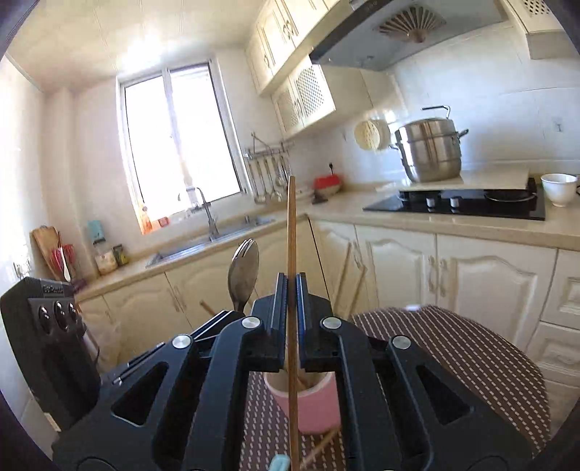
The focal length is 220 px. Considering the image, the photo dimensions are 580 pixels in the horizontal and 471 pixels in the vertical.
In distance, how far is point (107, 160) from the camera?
1.229 m

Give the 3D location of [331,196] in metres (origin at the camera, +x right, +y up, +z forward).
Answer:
(0.313, 0.206, 1.719)

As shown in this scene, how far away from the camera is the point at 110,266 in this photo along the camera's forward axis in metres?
1.158

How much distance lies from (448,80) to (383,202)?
29.39 inches

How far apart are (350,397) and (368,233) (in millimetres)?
886

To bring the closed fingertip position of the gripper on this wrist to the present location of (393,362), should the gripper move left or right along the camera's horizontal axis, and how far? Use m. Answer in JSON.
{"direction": "right", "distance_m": 0.031}

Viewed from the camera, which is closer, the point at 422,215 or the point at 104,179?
the point at 422,215

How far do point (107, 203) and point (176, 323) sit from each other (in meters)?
1.066

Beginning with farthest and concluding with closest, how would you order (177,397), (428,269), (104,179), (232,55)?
(232,55) → (104,179) → (428,269) → (177,397)

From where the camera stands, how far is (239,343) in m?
0.061

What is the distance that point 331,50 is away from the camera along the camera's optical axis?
749 mm

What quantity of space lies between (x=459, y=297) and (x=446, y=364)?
435 mm

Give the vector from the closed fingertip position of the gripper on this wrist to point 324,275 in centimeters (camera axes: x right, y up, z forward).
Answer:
(20.8, -29.3, 124.2)

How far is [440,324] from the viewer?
12.13 inches

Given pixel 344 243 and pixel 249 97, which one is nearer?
pixel 344 243

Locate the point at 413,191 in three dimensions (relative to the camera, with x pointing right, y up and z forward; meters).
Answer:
(0.518, 0.136, 0.849)

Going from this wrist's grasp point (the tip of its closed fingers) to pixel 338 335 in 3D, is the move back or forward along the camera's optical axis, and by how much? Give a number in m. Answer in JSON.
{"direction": "back", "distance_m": 0.061}

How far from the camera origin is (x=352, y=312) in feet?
3.946

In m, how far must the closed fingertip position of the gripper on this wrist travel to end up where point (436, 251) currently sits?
0.647

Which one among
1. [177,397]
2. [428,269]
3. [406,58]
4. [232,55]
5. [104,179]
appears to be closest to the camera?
[177,397]

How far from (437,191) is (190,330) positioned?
1.356 meters

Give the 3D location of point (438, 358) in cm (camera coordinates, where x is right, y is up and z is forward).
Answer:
(22.7, -20.9, 24.1)

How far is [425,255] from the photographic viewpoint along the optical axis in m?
0.637

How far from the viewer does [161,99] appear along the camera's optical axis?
1.449 meters

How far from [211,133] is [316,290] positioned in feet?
4.810

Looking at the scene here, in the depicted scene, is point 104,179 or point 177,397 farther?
point 104,179

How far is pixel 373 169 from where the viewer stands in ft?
4.855
